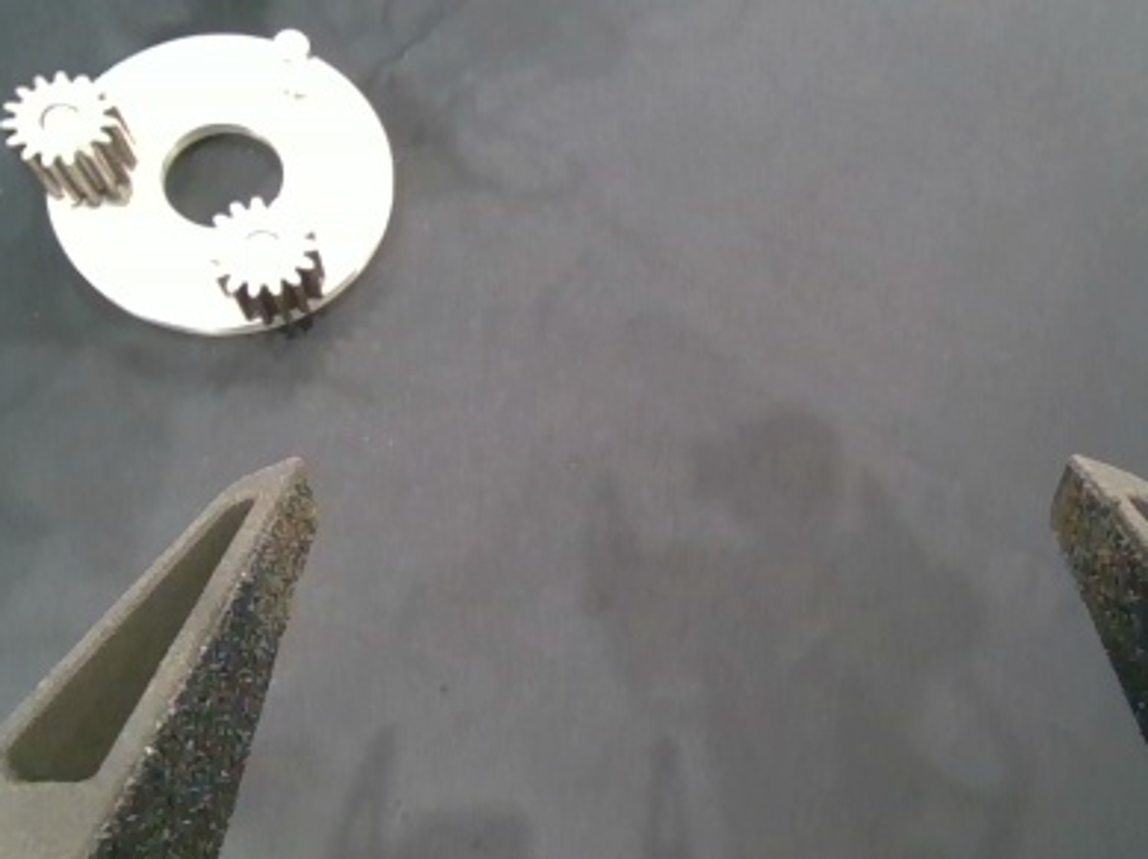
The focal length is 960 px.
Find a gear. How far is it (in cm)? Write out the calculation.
Pixel: (72, 143)
Opposite edges: (35, 173), (113, 109)
Size in pixels = √((113 − 35)² + (173 − 109)²) = 101 px
Actual size ≈ 3.9 cm
Distance = focal length × actual size ÷ size in pixels = 960 × 3.9 ÷ 101 = 37.1 cm
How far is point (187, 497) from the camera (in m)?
0.37
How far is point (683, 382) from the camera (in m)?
0.40
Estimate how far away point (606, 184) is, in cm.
42.4
